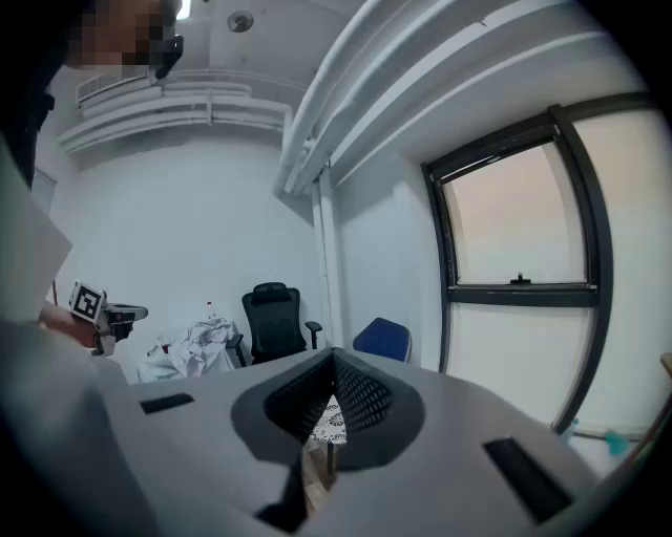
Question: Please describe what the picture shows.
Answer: The picture shows a wide-angle view of a white room with overhead pipes, two chairs, a cloth-covered table, a large window, and a person at the left whose face is blurred, with part of a grey device in the foreground.

Question: what is distance of the blue chair at (381, 339) to the camera
Use mm. Answer in JSON.
Answer: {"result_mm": 767}

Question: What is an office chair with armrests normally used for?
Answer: It is normally used for sitting, often while working at a desk.

Question: Camera distance of the surface at (417, 178) in mm? Answer in JSON.
Answer: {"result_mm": 856}

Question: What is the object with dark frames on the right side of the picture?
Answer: A window.

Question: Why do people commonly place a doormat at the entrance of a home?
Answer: People place a doormat there so that dirt and moisture can be wiped from shoes before entering.

